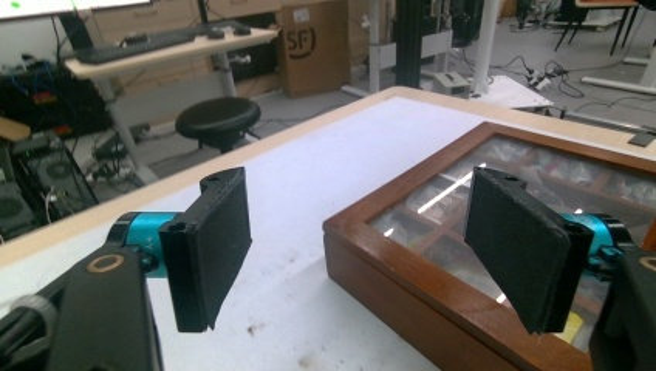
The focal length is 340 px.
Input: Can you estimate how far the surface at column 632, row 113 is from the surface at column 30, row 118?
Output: 371 cm
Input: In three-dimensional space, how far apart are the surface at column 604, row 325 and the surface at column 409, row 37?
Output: 151 cm
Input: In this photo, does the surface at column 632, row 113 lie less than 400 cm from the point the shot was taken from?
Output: Yes
